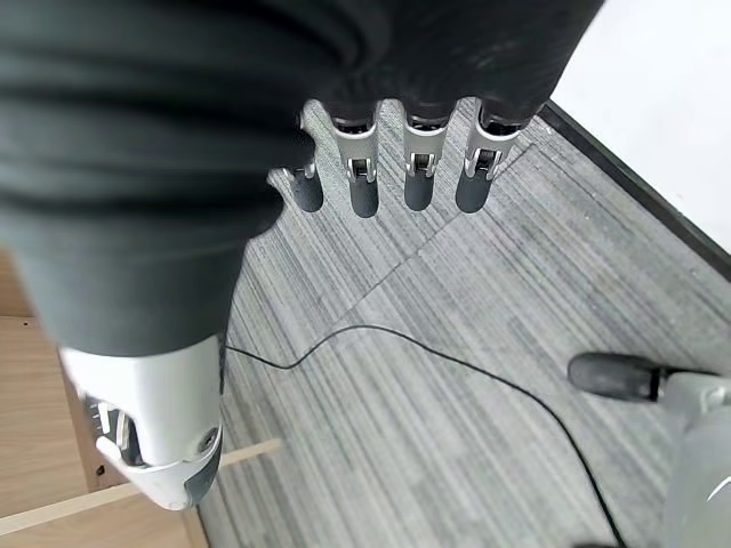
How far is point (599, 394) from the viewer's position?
1.780 ft

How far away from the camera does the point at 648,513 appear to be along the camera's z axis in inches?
19.76

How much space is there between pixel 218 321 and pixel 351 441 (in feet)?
2.437

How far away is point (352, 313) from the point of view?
78.4cm

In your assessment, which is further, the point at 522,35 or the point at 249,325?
the point at 249,325

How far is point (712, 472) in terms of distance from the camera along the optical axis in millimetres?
285

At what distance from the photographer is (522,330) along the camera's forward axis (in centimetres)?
61.0

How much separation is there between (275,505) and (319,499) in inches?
4.80

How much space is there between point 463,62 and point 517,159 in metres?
0.668

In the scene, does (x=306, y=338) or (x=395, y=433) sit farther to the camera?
(x=306, y=338)

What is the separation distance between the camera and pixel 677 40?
0.377 metres

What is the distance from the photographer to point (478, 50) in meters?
0.071

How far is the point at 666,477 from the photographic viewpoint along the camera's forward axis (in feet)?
1.633

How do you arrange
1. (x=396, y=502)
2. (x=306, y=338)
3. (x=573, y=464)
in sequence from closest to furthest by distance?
(x=573, y=464) → (x=396, y=502) → (x=306, y=338)

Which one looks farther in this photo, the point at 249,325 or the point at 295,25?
the point at 249,325

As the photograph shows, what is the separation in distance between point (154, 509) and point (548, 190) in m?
1.073

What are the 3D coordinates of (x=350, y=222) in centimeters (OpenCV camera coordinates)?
(0.0, -16.3, 82.2)

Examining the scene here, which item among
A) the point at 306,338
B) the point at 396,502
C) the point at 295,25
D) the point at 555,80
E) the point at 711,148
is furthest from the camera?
the point at 306,338

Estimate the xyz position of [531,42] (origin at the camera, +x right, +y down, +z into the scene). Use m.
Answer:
(0.036, -0.050, 0.072)

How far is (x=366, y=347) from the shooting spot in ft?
2.478

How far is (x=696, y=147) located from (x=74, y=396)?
1662mm

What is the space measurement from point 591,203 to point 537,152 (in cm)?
12.9

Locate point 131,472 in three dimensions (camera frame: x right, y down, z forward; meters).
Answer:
(-0.049, 0.040, 0.081)
